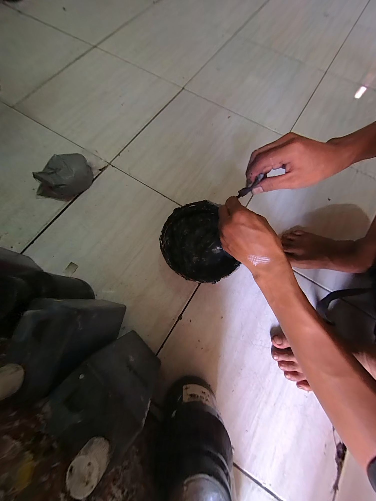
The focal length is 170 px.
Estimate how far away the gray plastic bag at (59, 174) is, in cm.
43.6
